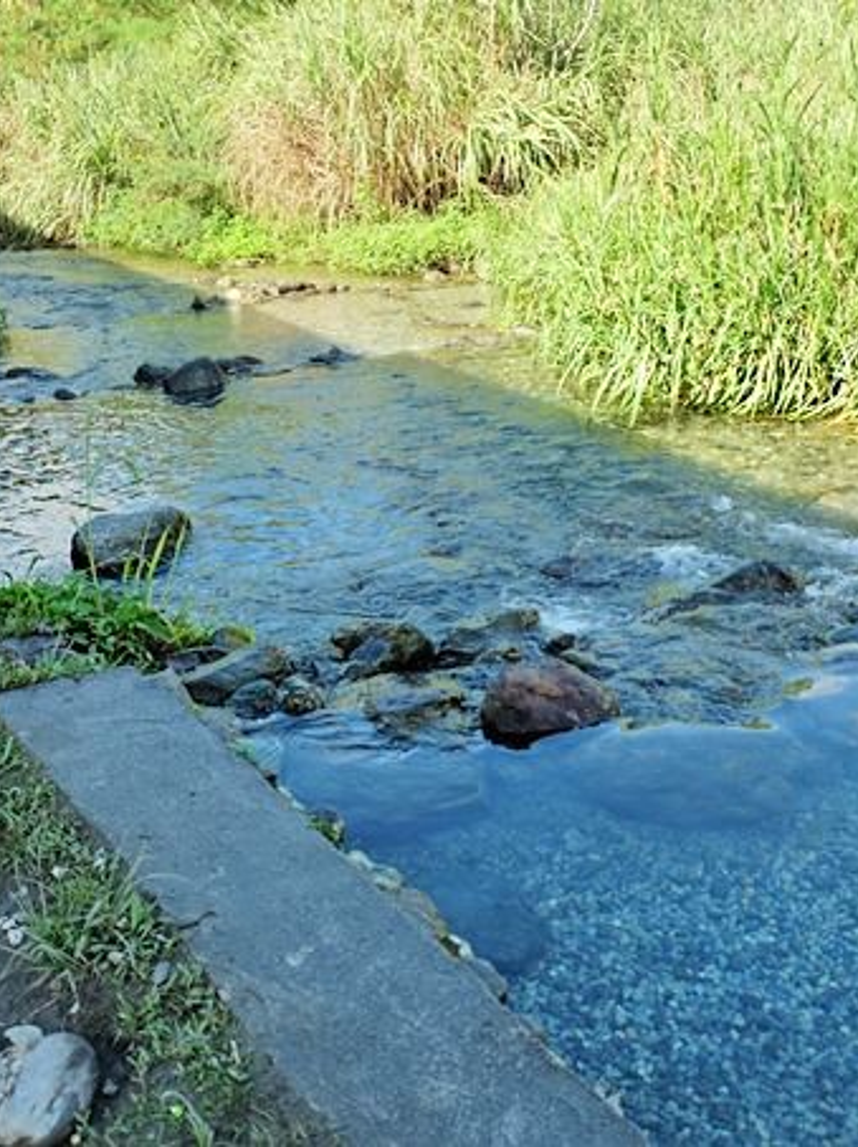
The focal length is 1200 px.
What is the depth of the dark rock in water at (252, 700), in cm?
425.4
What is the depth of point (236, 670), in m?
4.40
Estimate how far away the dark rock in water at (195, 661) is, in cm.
450.6
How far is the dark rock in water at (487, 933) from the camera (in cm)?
311.3
